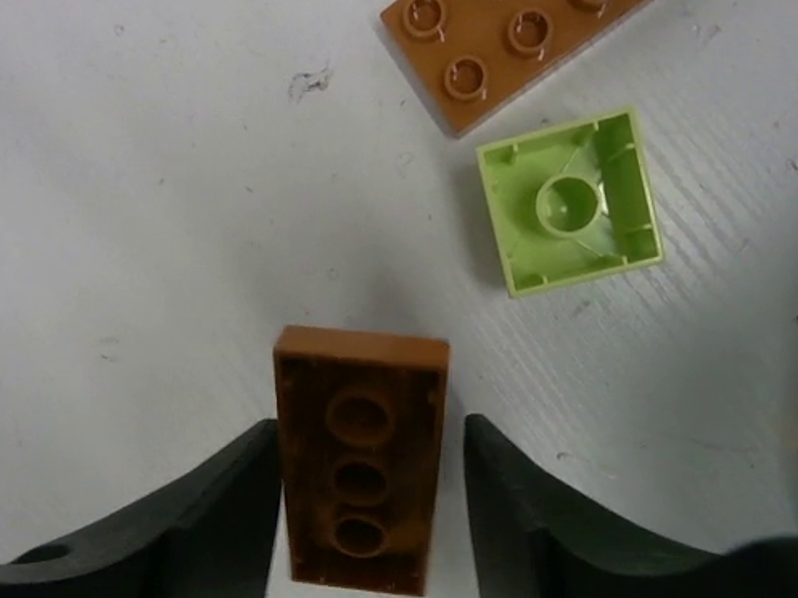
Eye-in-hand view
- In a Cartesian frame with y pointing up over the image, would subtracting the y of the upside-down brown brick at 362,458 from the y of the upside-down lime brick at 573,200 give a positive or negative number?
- positive
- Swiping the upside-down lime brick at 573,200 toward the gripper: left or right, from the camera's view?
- left
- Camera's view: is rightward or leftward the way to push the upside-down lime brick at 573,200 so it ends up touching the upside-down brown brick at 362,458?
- leftward
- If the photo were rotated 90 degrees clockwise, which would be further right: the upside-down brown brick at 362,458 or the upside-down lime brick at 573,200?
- the upside-down lime brick
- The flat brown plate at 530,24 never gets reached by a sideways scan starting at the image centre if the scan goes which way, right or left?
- left
